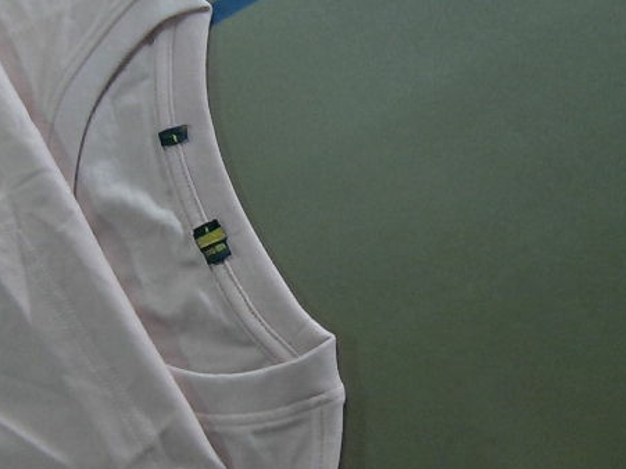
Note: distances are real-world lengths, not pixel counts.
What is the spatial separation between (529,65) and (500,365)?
0.390ft

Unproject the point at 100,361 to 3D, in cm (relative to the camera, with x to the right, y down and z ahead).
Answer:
(-8.8, 5.2, 26.6)

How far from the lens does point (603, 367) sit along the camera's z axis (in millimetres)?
236

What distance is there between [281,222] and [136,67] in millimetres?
96

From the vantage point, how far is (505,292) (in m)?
0.245

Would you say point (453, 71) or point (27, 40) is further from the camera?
point (27, 40)

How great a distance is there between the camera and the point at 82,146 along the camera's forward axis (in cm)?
28.4

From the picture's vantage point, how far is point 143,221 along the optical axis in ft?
0.897

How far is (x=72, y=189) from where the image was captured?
0.923ft

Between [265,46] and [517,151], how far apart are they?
11.4 centimetres

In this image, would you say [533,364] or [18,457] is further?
[18,457]

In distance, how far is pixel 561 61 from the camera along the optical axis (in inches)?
10.00

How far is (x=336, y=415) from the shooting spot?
24.8cm

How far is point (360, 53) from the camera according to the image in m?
0.269

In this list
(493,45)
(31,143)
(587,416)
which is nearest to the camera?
(587,416)

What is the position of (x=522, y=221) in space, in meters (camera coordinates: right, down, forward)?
(0.081, -0.005, 0.248)

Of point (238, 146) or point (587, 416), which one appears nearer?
point (587, 416)

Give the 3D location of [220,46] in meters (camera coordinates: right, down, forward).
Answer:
(-0.040, -0.082, 0.280)

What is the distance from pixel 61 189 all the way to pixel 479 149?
17.7 centimetres

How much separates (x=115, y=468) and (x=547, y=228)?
0.197 m

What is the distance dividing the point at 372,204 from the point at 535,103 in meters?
0.075

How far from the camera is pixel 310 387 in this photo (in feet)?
0.822

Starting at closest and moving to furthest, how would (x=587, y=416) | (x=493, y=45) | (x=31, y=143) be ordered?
1. (x=587, y=416)
2. (x=493, y=45)
3. (x=31, y=143)
